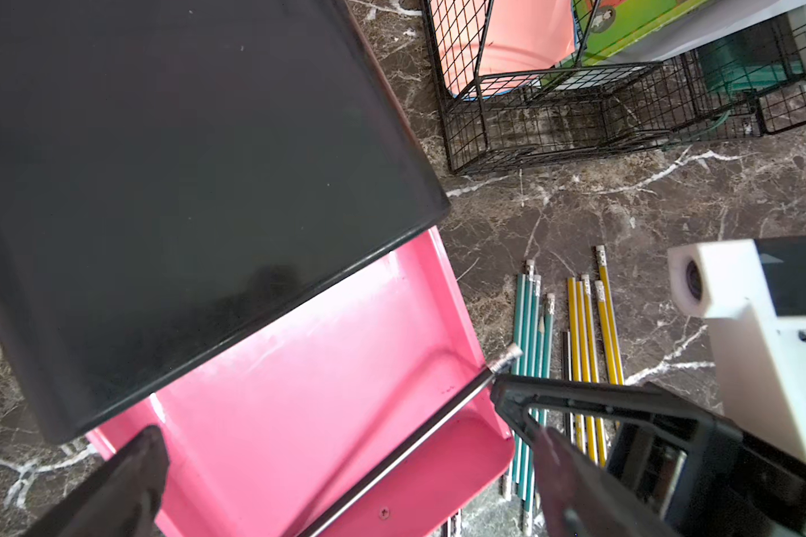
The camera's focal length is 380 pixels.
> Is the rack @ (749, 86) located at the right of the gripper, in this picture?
yes
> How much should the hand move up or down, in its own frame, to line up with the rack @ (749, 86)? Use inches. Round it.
2 in up
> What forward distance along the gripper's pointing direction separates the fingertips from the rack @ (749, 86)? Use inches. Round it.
10 in
